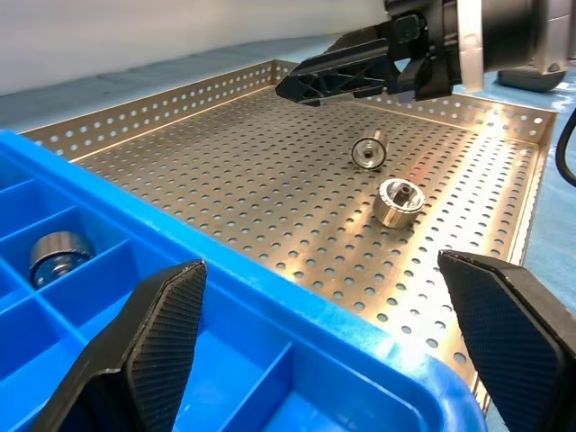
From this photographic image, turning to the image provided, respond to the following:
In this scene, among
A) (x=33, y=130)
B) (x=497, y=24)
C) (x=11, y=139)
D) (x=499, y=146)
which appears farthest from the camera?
(x=499, y=146)

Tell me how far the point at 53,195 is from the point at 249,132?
23.8 centimetres

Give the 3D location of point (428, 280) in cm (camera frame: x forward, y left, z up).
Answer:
(23.9, -9.6, -4.2)

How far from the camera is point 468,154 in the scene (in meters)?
0.392

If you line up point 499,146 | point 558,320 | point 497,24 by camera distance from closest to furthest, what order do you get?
1. point 558,320
2. point 497,24
3. point 499,146

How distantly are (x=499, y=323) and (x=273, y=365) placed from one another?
8.9 centimetres

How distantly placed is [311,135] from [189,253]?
290mm

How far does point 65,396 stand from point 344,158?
342mm

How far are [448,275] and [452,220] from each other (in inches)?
8.40

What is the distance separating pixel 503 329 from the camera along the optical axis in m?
0.074

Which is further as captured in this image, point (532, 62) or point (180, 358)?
point (532, 62)

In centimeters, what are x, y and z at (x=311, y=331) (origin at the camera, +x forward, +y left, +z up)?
(13.6, -0.9, -4.3)

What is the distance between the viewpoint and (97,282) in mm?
190

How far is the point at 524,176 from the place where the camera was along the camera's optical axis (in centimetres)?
35.2

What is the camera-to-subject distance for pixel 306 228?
27.8 centimetres

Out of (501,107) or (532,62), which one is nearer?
(532,62)

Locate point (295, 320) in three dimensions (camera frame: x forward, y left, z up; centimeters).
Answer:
(13.9, -0.3, -4.0)

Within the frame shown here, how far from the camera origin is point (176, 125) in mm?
438

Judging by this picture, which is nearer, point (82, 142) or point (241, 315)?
point (241, 315)

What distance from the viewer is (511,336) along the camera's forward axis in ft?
0.234

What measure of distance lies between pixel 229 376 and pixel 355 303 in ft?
0.292

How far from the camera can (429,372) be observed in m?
0.117

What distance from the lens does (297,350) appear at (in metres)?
0.147
